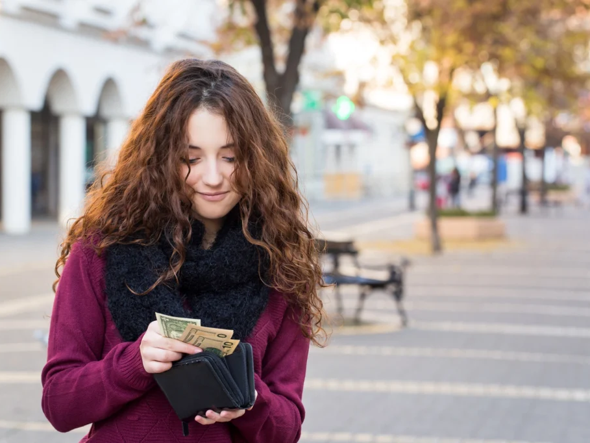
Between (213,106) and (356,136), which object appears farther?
(356,136)

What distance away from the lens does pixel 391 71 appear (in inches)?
773

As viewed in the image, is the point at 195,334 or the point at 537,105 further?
the point at 537,105

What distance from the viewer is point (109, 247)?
2308mm

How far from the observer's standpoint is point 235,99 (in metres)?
2.33

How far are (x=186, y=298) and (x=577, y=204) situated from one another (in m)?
43.6

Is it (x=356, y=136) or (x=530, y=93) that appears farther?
(x=356, y=136)

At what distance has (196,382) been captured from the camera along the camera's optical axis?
2.05 metres

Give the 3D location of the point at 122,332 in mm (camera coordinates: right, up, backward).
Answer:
(-389, -252, -2261)

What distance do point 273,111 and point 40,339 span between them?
195 centimetres

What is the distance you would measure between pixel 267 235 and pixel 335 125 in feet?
140

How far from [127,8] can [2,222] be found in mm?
6697

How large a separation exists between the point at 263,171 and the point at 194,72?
0.95ft

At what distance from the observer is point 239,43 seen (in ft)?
46.8

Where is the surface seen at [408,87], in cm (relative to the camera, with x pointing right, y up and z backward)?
(217, 256, -1903)

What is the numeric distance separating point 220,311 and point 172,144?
399 mm

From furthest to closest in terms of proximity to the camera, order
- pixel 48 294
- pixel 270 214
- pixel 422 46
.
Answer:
pixel 422 46, pixel 48 294, pixel 270 214

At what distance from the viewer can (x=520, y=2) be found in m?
18.5

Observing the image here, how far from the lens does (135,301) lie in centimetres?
224

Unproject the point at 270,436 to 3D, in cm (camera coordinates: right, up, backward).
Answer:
(-6, -50, -234)

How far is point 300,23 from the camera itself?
35.8 ft

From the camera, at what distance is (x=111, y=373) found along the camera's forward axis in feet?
7.14

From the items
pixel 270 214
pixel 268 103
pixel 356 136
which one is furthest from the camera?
pixel 356 136
